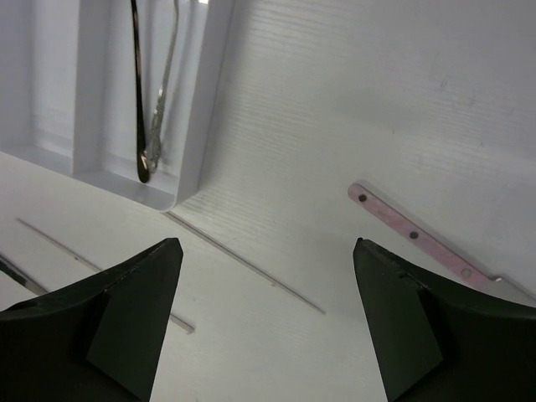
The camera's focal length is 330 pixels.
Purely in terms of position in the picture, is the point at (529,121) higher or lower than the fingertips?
higher
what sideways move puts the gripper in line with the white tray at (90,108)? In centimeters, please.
14.8 centimeters to the left
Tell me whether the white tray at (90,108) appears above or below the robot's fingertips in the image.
above
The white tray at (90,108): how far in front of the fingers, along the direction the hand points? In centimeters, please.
15.4 centimeters
